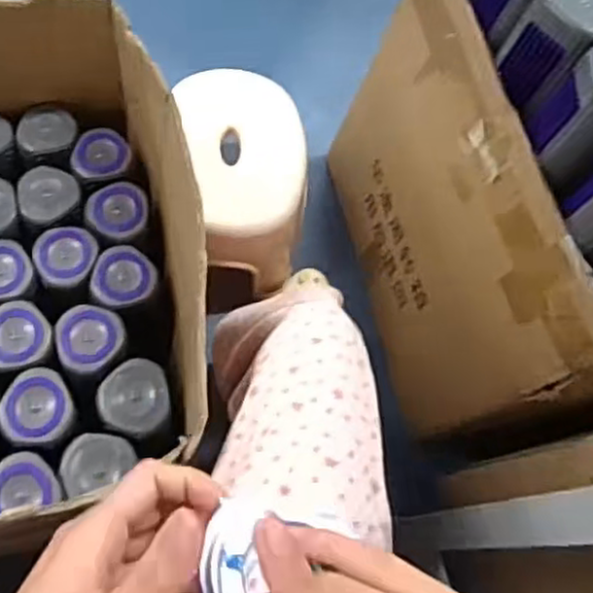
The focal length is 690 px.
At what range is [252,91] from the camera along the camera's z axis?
104.9 cm

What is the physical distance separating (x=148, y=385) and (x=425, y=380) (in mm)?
475

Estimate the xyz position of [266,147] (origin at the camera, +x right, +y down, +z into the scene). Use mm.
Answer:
(-45, -227, 1036)

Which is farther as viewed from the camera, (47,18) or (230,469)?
(47,18)

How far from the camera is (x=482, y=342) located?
91.1 cm

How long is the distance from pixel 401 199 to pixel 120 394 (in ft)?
1.62

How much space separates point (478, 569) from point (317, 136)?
2.438 ft

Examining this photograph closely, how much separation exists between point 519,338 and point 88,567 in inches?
25.08

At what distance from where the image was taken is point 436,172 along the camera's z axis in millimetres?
914

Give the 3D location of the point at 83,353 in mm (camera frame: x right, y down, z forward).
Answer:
(-240, 62, 774)

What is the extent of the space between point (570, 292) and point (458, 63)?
29.2cm

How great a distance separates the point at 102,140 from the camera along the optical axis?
0.86 meters

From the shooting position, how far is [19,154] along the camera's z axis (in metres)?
0.85

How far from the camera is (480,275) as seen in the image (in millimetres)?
868

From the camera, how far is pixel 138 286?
0.82 meters

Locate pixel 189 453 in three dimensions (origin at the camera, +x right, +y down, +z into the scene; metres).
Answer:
(-0.089, 0.121, 0.582)

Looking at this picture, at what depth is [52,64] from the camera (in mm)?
804

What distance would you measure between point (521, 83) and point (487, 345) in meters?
0.32

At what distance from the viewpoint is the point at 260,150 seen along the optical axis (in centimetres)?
103.4
